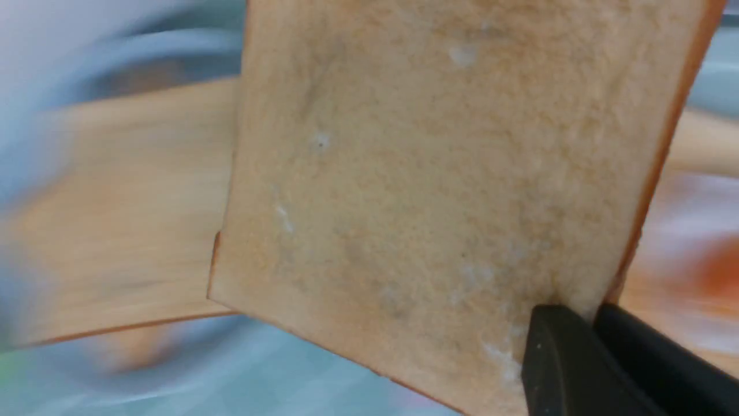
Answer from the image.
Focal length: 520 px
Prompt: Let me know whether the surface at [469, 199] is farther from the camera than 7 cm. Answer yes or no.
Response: yes

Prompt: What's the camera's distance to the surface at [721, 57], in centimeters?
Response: 25.2 cm

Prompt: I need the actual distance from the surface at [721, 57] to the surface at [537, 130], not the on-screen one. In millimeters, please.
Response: 207 mm

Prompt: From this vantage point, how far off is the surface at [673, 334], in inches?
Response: 8.9 in

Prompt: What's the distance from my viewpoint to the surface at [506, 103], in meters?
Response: 0.110 m

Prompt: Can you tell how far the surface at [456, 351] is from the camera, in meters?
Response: 0.119 m

